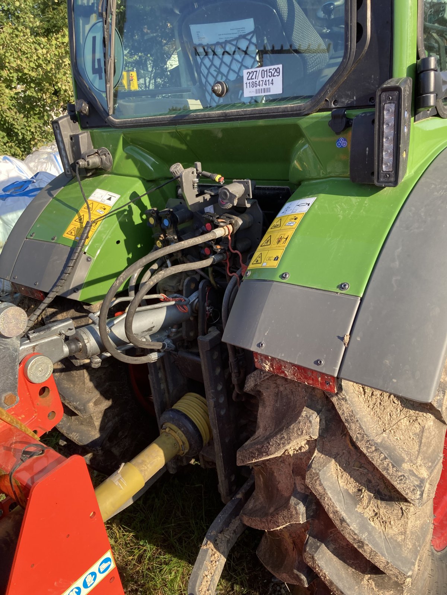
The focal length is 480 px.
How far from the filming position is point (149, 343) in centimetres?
185

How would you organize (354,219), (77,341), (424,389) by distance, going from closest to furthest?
(424,389) → (354,219) → (77,341)

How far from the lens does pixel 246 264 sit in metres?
1.92

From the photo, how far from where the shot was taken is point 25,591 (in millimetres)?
1152

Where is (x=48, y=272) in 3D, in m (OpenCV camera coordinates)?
(-0.76, -0.11, 2.12)

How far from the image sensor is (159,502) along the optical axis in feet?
8.18

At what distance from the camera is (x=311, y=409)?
4.31 feet

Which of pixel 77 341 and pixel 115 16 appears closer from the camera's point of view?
pixel 77 341

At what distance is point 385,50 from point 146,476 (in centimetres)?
162

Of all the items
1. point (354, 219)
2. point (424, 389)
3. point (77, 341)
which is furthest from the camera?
point (77, 341)

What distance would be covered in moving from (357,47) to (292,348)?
93 centimetres

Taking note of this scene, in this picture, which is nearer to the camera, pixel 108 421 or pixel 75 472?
pixel 75 472

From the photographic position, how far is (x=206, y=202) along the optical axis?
6.44 ft

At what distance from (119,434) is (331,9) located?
6.56ft

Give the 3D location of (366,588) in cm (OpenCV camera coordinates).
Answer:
(41, 84, 139)

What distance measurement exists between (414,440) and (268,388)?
0.42 m

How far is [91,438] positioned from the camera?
2242 millimetres

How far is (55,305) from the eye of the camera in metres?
2.21

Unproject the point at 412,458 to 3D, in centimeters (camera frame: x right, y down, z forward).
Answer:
(49, 42, 127)

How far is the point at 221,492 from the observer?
196 centimetres

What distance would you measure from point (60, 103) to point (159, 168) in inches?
321

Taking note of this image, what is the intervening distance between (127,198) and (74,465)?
1.34 m

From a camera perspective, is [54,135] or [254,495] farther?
[54,135]
